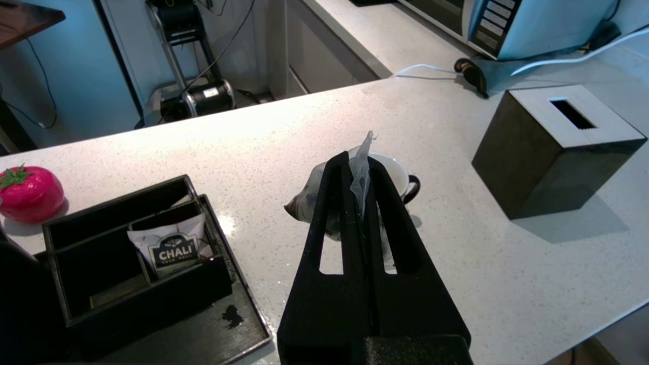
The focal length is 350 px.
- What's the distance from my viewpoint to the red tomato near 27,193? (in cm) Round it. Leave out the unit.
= 45
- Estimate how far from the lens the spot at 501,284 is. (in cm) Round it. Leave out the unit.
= 46
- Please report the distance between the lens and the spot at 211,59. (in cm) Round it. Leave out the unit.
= 136
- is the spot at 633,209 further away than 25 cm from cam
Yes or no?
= yes
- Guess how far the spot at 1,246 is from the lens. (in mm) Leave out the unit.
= 305
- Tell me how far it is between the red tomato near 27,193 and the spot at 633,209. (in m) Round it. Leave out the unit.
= 0.89
